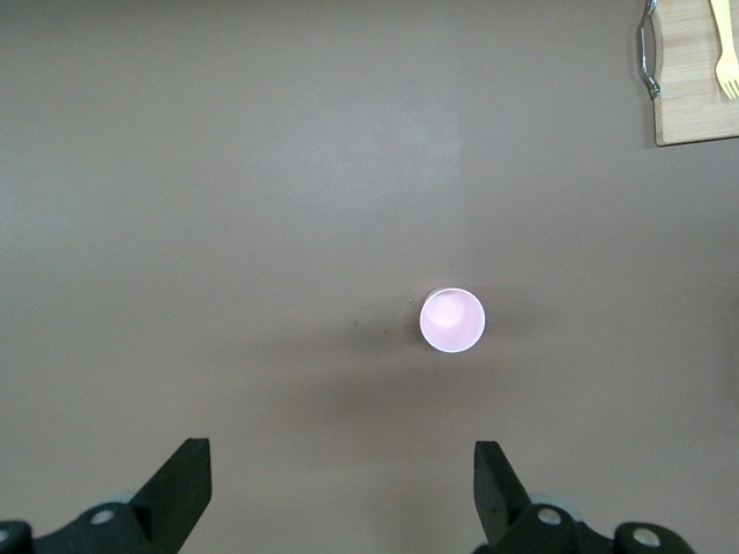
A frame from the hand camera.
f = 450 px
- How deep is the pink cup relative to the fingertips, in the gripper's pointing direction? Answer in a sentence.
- In the gripper's forward direction, the gap from the tips to the pink cup measures 42.9 centimeters.
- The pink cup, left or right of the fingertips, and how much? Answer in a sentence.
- The sideways correction needed to align the end effector with the pink cup is 11.6 centimeters to the right.
